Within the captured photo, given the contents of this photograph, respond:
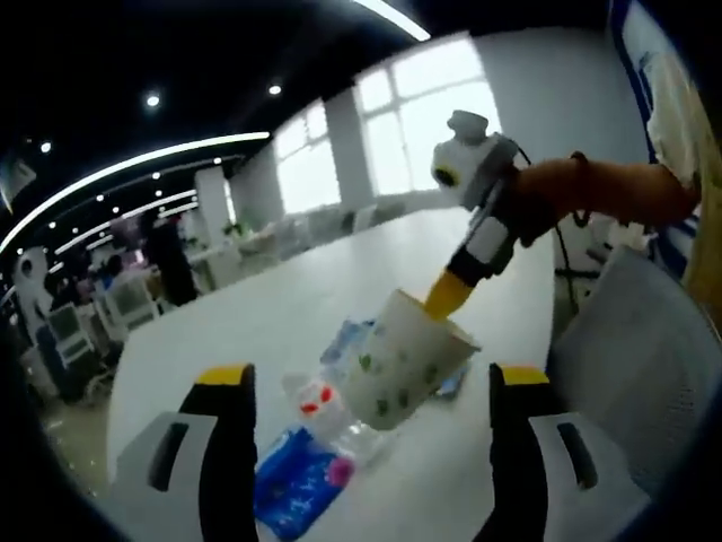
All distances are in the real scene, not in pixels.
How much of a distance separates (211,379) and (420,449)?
0.233 metres

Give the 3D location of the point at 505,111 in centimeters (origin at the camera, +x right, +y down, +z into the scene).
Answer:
(130.1, -147.4, 168.1)

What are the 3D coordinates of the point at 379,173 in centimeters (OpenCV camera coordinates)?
(11.5, -117.7, 293.9)

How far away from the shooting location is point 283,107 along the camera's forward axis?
11.733 ft

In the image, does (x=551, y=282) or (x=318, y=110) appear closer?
(x=551, y=282)

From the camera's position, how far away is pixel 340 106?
288.9 cm

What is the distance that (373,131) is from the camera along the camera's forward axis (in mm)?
2756

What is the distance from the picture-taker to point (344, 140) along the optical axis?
10.074 feet

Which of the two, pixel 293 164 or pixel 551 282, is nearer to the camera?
pixel 551 282

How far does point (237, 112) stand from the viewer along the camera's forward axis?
3.063 m

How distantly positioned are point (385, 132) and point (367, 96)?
2.029ft

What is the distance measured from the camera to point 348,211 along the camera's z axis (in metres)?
2.912

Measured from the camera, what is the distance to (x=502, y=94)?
1.617 m

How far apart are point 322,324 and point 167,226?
8.051 ft

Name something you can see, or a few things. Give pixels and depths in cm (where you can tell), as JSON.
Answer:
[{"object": "white tabletop", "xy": [282, 305], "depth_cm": 65.9}, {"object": "bare forearm", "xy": [609, 190]}]

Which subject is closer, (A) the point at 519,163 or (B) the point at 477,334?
(B) the point at 477,334

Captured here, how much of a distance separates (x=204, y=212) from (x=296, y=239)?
3.553 meters

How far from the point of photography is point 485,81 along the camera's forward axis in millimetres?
1661
